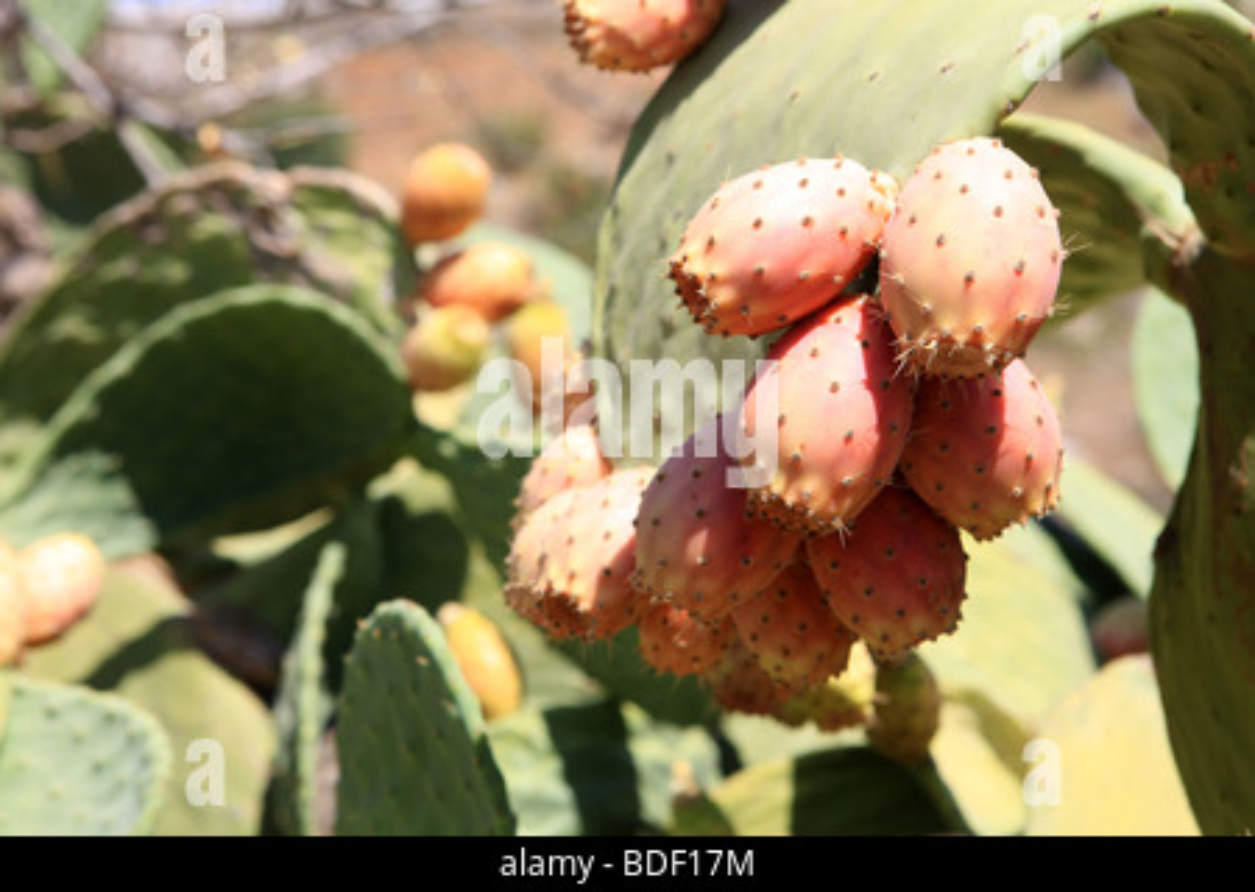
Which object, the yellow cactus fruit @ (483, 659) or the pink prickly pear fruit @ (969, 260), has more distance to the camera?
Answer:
The yellow cactus fruit.
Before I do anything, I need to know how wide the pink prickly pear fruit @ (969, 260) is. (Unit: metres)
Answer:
Around 0.053 m.
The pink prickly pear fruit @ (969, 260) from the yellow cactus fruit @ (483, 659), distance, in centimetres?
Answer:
Around 48.5 cm.
